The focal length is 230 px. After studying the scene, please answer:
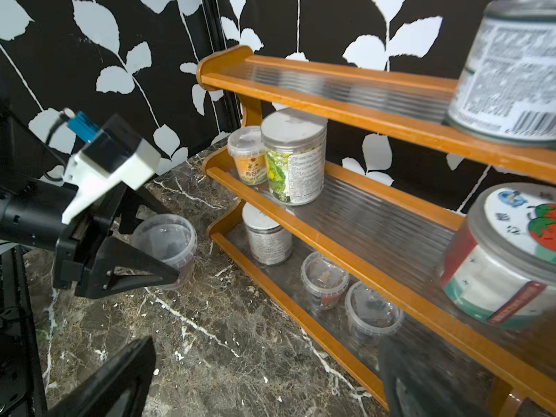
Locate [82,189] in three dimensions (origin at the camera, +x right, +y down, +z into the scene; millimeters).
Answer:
(-168, -15, 189)

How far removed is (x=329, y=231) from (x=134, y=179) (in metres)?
0.223

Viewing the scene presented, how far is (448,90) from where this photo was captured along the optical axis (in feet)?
0.741

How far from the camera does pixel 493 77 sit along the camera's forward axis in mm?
151

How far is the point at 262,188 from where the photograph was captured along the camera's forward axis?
377 mm

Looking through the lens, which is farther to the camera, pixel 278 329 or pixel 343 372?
pixel 278 329

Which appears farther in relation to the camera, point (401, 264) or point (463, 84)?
point (401, 264)

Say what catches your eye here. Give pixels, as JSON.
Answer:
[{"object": "clear lidded tub", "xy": [166, 241]}]

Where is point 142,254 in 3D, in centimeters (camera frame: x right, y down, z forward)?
(-13.2, 4.2, 21.7)

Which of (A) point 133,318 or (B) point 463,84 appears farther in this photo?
(A) point 133,318

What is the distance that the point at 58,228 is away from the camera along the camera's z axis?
0.191 m

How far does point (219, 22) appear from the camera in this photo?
69.4cm

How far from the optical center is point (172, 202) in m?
0.618

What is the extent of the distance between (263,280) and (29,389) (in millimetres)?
396

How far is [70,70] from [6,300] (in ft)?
1.612

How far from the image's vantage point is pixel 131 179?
181mm

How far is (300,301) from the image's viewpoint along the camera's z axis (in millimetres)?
403

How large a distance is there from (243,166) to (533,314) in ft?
1.094
